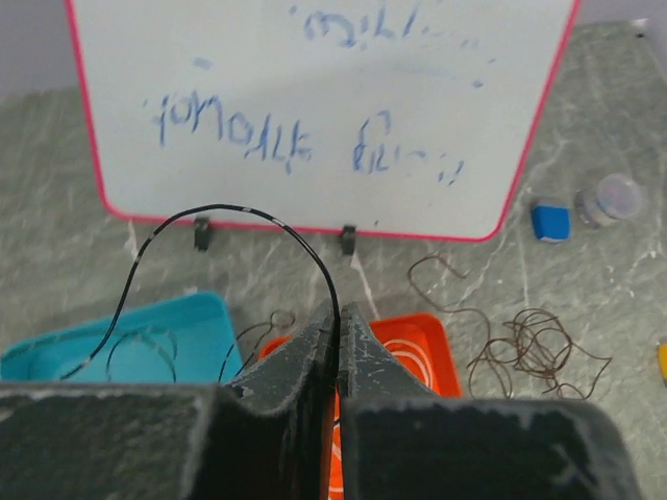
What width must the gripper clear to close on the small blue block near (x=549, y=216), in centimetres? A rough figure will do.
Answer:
about 5 cm
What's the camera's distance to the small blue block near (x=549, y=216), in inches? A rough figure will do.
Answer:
about 22 in
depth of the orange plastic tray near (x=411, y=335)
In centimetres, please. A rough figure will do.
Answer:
about 50 cm
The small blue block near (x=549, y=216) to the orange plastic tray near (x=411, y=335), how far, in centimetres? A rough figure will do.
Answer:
about 24 cm
